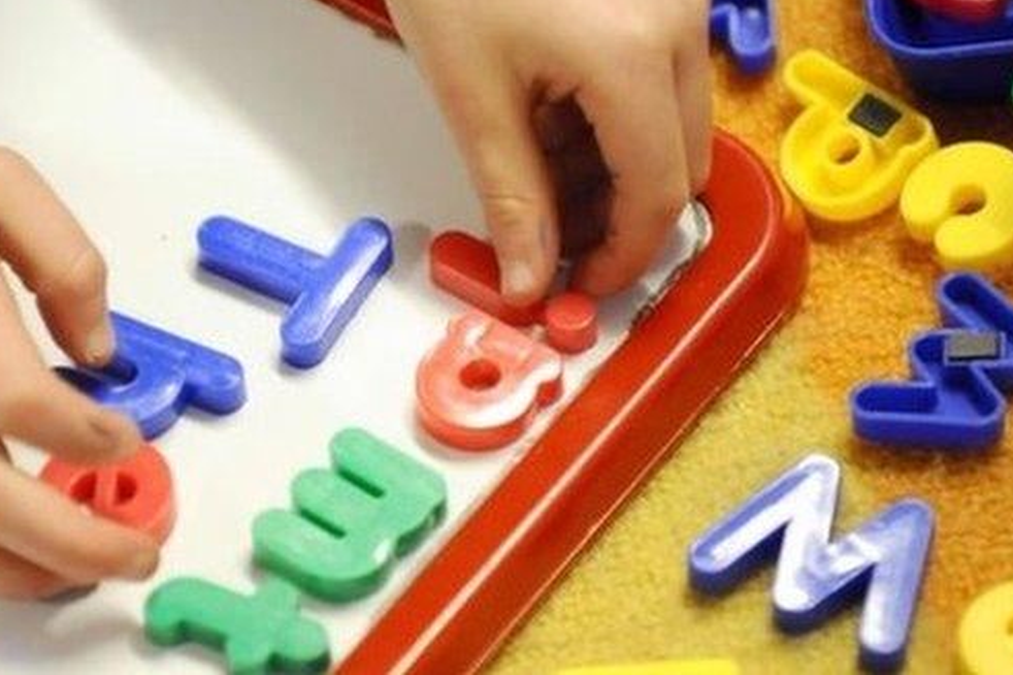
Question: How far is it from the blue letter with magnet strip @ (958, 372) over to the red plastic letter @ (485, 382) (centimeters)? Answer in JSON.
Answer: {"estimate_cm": 9}

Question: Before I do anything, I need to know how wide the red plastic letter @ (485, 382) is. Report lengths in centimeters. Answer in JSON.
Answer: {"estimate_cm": 3}

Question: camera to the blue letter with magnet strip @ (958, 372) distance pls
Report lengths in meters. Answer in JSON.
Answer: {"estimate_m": 0.64}

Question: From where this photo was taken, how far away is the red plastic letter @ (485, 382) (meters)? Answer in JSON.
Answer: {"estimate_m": 0.64}

